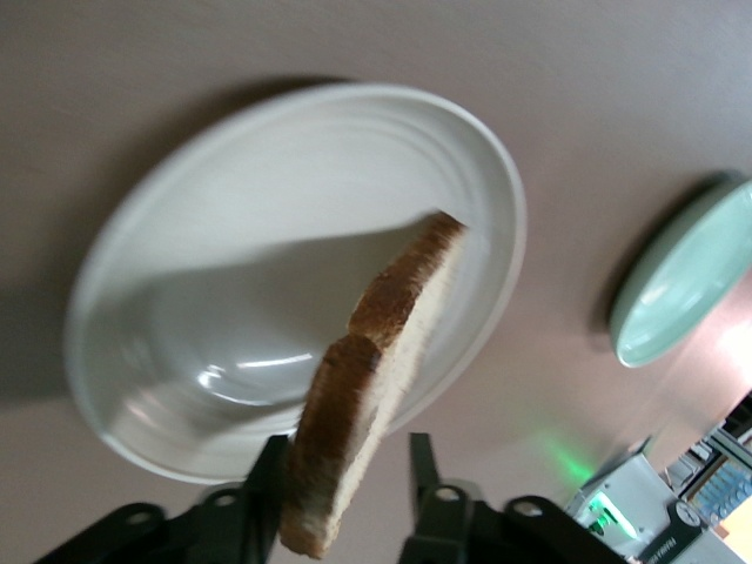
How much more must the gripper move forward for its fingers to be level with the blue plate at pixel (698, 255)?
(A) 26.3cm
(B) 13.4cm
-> (A)
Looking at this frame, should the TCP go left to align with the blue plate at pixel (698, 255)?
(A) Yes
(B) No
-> (B)
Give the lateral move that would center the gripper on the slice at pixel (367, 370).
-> Right by 0.7cm
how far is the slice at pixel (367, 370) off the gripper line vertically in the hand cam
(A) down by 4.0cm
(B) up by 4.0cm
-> (B)
